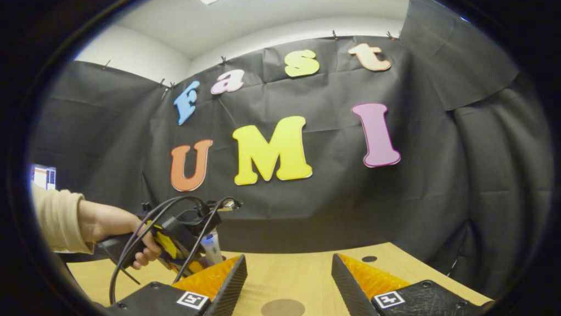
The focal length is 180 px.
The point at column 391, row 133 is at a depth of 590 mm.
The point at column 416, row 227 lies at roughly 476 mm from the camera.
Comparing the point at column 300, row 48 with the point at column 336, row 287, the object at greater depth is the point at column 300, row 48.
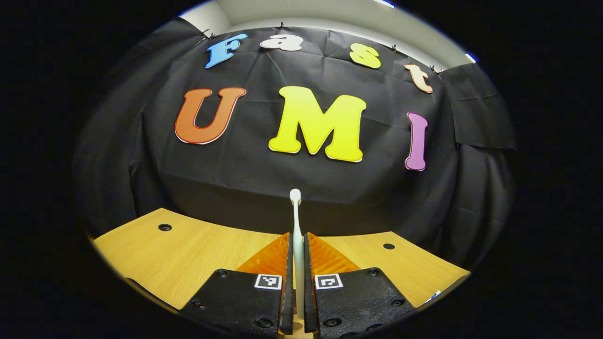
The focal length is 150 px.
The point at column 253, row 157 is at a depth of 492 mm.
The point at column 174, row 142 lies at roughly 430 mm from the camera.
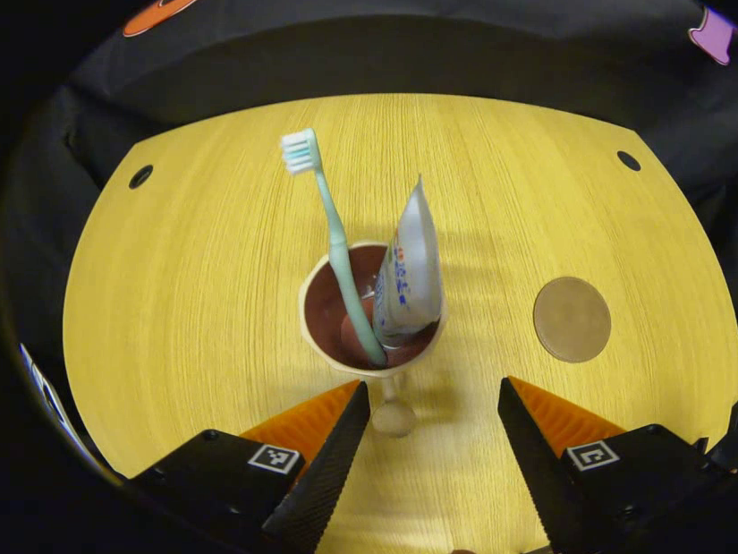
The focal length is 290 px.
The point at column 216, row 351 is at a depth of 230 mm.
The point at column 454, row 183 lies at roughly 285 mm from the camera.
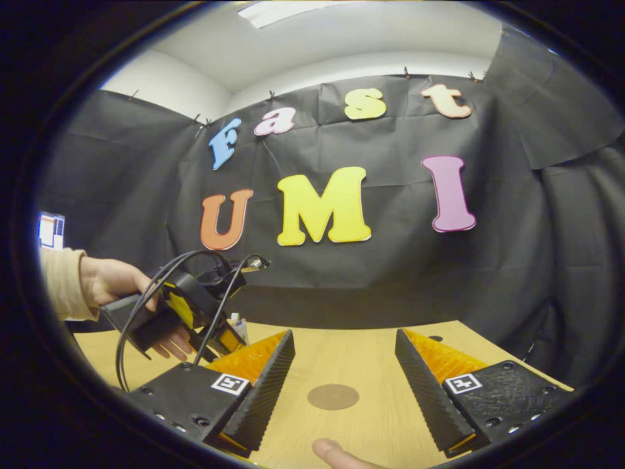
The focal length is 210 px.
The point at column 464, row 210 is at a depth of 531 mm.
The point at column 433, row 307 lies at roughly 555 mm from the camera.
